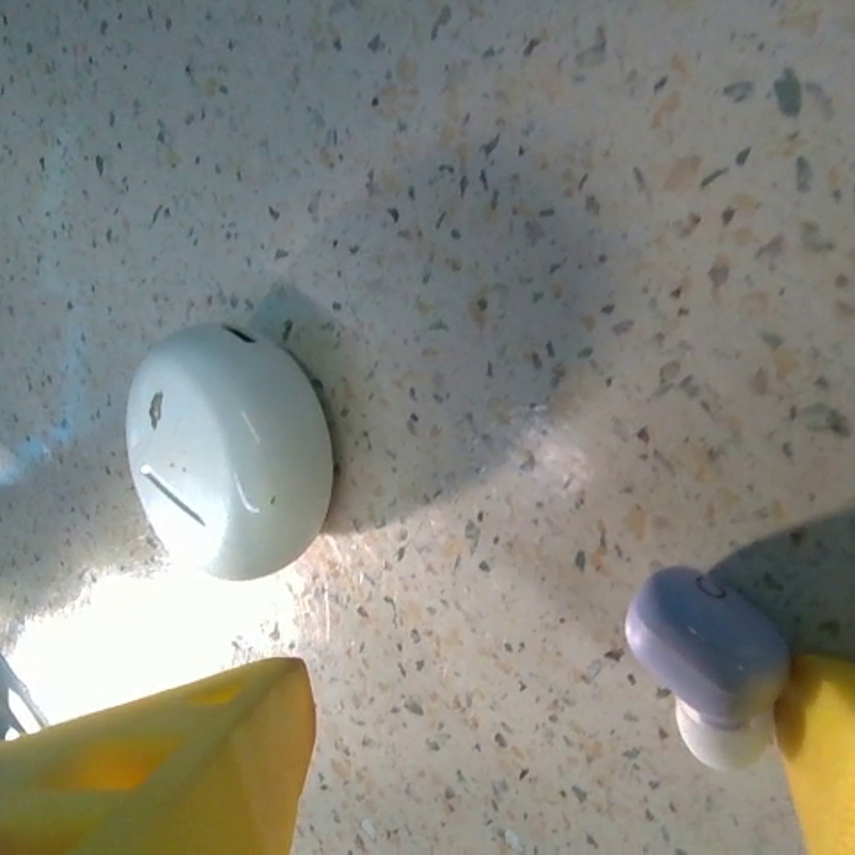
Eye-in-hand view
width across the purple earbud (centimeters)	1.6
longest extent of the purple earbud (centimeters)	2.9
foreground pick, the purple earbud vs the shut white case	purple earbud
